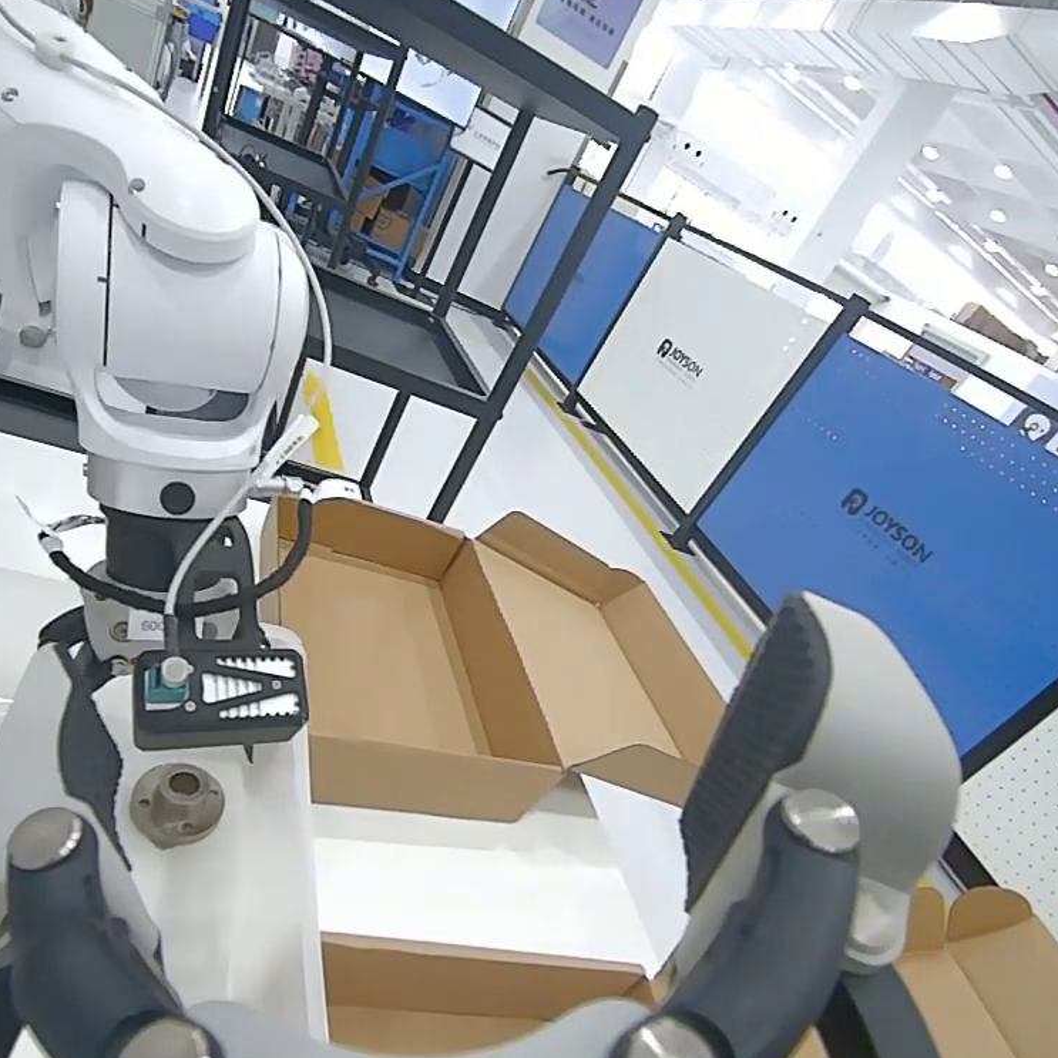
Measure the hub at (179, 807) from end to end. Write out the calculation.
True span ~ 5.1 cm
Endpoints: (145, 773), (207, 835)
Span in the image = sqrt((207 - 145)**2 + (835 - 773)**2) = 88 px
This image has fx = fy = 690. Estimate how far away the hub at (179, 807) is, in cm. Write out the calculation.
Depth = focal length * true span / span in the image = 690 * 5.1 / 88 = 40.0 cm
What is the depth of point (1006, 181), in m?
4.691
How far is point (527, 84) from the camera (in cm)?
66.3
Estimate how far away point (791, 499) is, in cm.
239.6
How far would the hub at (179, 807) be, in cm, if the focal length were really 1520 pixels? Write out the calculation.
Depth = focal length * true span / span in the image = 1520 * 5.1 / 88 = 88.1 cm
